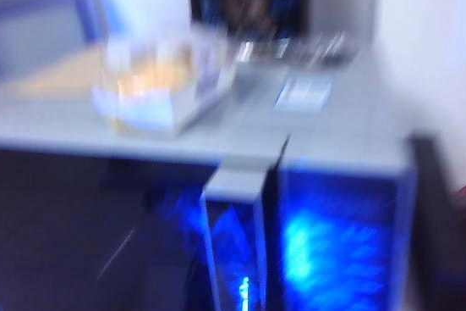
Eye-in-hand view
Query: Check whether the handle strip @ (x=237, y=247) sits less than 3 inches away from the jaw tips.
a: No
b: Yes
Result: a
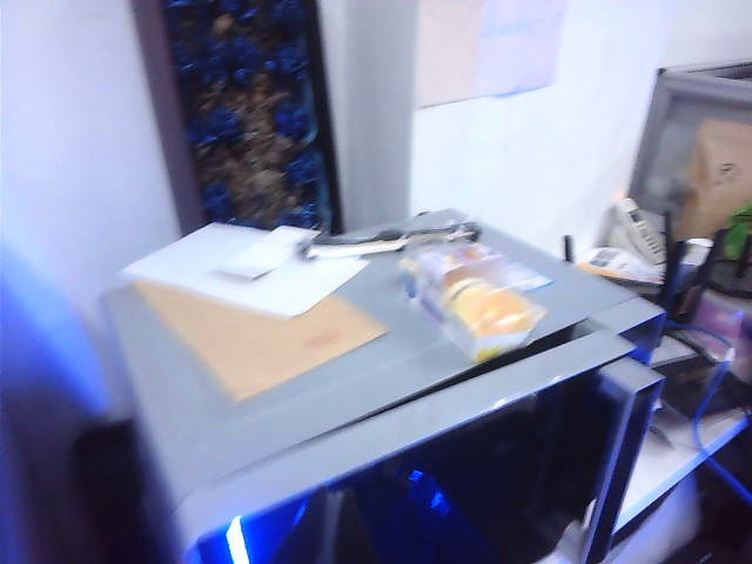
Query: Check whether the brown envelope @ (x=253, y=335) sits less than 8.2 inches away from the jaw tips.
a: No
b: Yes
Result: a
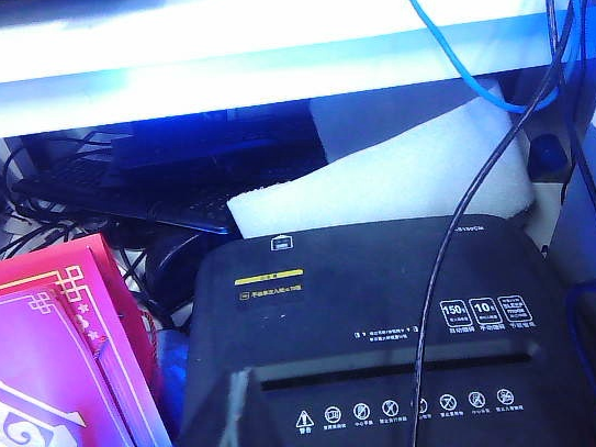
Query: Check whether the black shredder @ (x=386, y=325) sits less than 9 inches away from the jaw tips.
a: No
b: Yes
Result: a
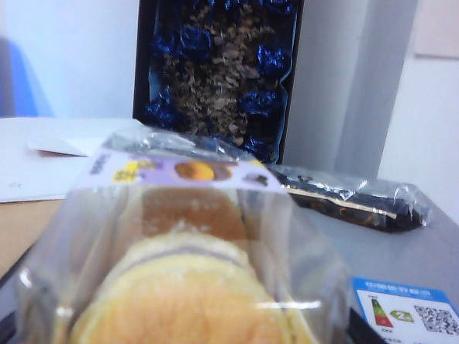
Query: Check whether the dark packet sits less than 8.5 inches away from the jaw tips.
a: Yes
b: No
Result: a
